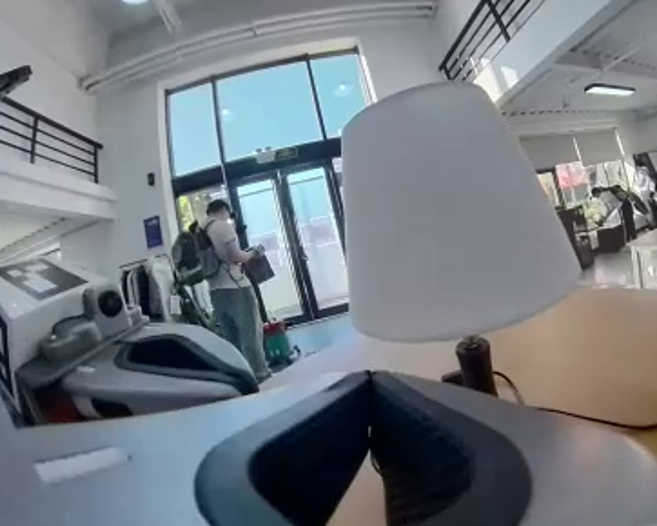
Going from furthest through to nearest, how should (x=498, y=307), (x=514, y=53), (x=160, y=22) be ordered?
(x=160, y=22), (x=514, y=53), (x=498, y=307)

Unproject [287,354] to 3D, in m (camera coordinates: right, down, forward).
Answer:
(-0.413, 0.904, 2.696)

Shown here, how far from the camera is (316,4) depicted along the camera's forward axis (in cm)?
311.5

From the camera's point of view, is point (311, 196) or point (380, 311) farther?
point (311, 196)

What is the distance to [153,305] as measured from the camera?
3.46 metres

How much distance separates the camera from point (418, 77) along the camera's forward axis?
3435 mm

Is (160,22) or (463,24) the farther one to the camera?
(160,22)

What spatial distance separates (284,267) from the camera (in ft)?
13.06

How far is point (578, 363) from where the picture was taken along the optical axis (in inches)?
11.30

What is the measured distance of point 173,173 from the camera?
12.931 feet

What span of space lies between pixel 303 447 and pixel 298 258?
12.809 ft

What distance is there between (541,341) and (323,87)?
14.392ft

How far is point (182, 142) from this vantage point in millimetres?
3898

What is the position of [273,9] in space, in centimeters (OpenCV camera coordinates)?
(-96.5, -367.3, 313.9)

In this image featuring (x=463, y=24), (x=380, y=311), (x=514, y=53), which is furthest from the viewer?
(x=463, y=24)

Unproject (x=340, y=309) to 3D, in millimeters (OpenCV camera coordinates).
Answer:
(163, 674, 3989)

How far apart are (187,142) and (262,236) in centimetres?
191.6

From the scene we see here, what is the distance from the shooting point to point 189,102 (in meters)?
3.83

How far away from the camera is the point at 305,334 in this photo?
11.389 ft

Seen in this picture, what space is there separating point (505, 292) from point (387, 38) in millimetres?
4832

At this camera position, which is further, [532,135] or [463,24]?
[532,135]

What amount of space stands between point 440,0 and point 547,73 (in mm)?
2233

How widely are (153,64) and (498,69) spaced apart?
4.91 metres
